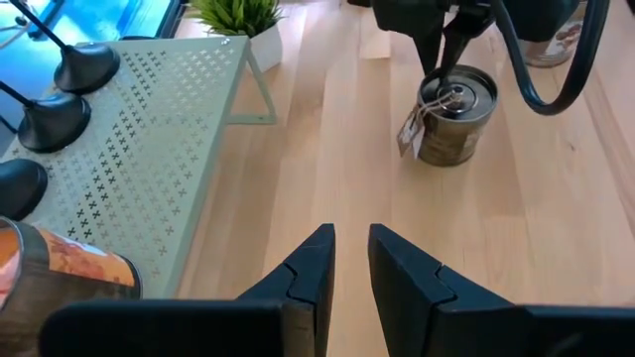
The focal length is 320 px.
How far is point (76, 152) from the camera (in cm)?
30.1
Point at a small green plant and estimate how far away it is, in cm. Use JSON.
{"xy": [232, 16], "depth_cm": 40.5}
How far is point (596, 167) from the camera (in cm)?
35.5
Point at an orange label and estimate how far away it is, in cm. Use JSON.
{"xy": [75, 259], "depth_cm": 18.2}
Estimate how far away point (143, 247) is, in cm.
24.4
